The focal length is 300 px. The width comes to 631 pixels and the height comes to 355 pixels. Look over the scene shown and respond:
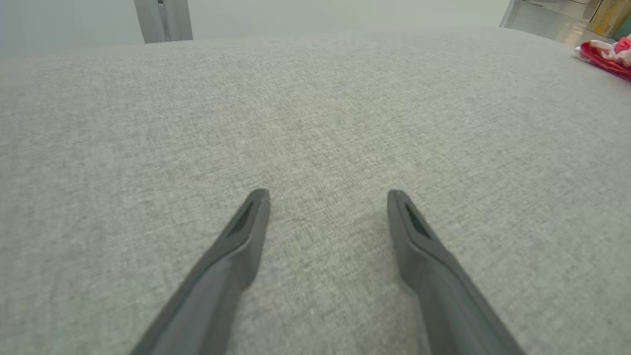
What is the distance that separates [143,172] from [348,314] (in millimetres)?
87

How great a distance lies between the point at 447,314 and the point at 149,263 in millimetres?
79

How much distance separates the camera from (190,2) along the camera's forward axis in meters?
0.472

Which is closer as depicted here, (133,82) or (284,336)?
(284,336)

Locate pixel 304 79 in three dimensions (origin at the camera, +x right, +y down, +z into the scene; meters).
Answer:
(-0.006, -0.060, 0.180)

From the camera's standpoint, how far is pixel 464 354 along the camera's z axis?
0.056m

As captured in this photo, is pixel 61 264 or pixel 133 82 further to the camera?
pixel 133 82

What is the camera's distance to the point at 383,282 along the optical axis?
0.086m

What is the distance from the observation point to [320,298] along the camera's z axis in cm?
8.0

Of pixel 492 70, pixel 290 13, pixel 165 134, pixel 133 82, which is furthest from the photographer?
pixel 290 13

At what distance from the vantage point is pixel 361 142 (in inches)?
5.30

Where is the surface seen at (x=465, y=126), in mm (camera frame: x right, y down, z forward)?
(82, -28, 156)

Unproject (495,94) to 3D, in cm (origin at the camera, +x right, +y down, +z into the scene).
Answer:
(12.3, -5.6, 19.5)

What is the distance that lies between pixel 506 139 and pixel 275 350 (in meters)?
0.150

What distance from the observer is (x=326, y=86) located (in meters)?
0.175

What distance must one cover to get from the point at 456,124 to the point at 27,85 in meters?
0.228

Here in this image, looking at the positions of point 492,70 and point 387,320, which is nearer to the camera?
point 387,320

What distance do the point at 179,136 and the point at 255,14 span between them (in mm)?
493

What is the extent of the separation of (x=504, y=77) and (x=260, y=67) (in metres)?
0.186

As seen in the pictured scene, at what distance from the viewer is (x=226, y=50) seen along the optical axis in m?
0.210

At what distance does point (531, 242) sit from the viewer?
0.103m

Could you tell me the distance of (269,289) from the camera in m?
0.081

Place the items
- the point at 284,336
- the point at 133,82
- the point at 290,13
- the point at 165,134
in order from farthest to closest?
the point at 290,13 > the point at 133,82 > the point at 165,134 > the point at 284,336
